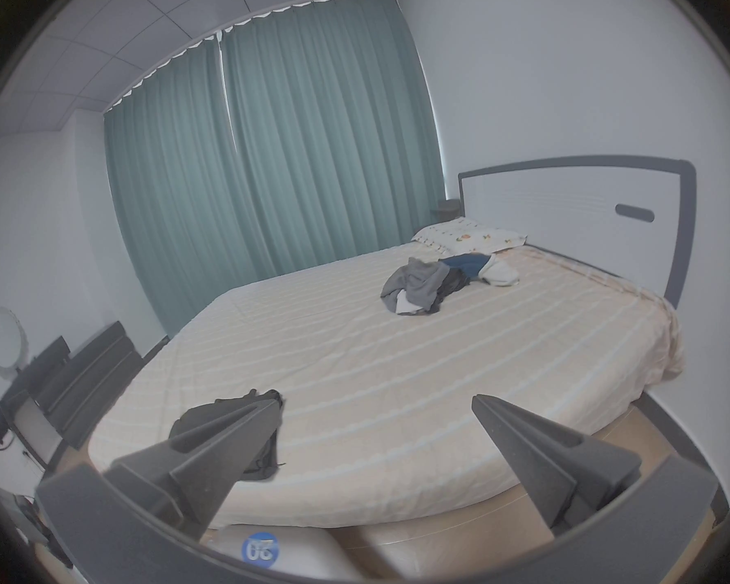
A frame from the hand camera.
pixel column 444, row 136 distance from lens - 145 centimetres
farther from lens, pixel column 204, row 269 or pixel column 511, row 362 - pixel column 204, row 269
proximity winner pixel column 534, row 407 vs pixel column 483, row 231 - pixel column 534, row 407
measured depth of pixel column 436, row 117 - 144 centimetres
